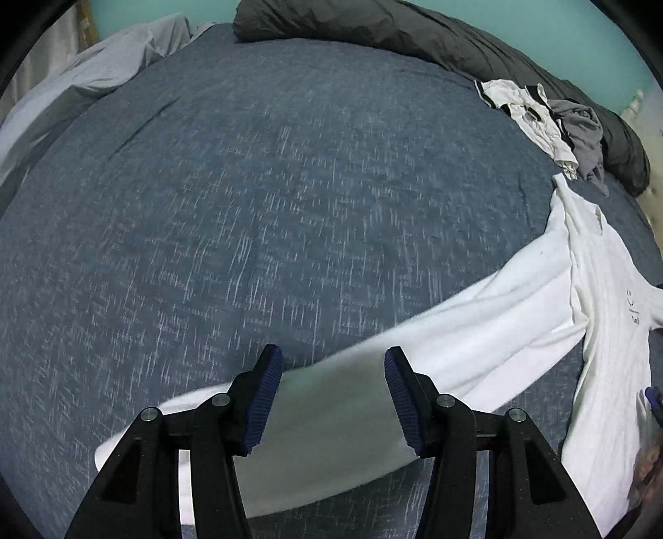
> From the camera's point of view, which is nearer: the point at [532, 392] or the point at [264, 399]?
The point at [264, 399].
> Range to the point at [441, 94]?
14.1 inches.
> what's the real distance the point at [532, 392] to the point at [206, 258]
10.9 inches.
